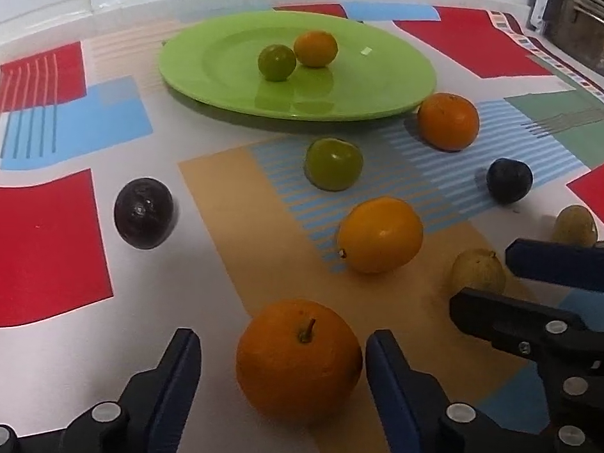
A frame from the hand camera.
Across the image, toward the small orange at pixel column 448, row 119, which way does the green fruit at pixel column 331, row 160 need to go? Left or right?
right
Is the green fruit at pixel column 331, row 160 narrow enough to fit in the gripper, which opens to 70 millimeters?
yep
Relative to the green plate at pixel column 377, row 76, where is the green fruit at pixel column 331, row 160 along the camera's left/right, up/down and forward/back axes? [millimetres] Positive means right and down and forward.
-51, 90, -98
